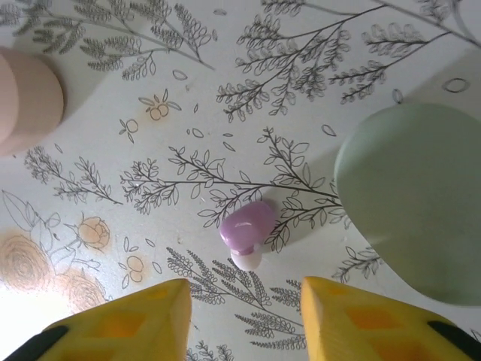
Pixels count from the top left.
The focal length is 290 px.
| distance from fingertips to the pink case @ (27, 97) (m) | 0.111 |
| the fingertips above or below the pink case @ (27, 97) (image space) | below |
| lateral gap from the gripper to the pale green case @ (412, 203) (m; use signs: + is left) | -0.043 |
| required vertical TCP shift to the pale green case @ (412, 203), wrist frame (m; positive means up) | +0.034 |
